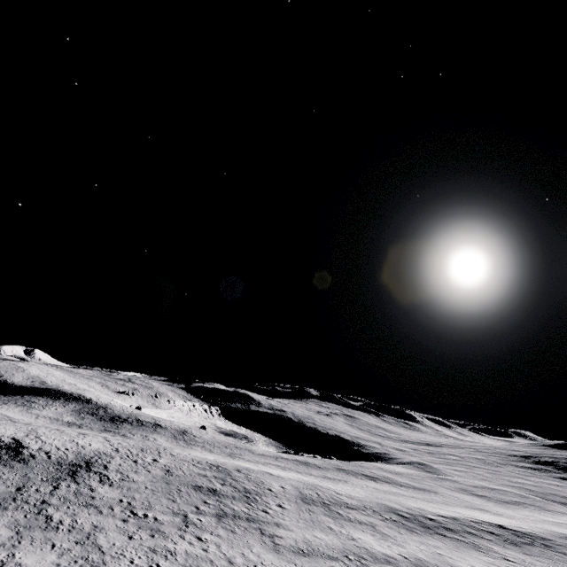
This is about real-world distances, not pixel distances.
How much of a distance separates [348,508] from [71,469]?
3291cm

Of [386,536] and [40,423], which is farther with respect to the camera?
[40,423]

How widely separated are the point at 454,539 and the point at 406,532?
519cm

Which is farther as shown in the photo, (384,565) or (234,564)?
(384,565)

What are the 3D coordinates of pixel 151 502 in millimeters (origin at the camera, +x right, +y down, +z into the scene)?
(-12643, 20931, 27062)

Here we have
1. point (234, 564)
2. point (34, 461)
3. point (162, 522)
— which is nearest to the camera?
point (234, 564)

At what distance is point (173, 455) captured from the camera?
45.1 m

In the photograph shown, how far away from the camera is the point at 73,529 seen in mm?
20266

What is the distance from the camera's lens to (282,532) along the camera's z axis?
2516cm

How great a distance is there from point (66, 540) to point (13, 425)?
121 ft

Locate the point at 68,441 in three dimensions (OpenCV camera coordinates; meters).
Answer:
(-30.53, 22.47, 40.28)

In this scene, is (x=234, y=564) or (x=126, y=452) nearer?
(x=234, y=564)

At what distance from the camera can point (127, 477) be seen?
32250mm

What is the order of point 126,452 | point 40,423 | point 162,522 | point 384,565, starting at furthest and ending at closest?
point 40,423
point 126,452
point 162,522
point 384,565

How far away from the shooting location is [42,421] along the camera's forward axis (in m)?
70.0

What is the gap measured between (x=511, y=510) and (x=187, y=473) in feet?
226

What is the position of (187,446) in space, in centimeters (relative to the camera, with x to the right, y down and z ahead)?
(-2435, 4140, 7181)

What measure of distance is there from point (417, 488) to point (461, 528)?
39049 mm

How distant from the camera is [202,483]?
3503 cm

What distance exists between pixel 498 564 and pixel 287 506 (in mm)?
20153

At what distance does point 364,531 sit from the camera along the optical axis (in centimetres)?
2902

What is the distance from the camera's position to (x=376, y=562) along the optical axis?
22.2 m

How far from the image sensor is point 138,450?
43594mm
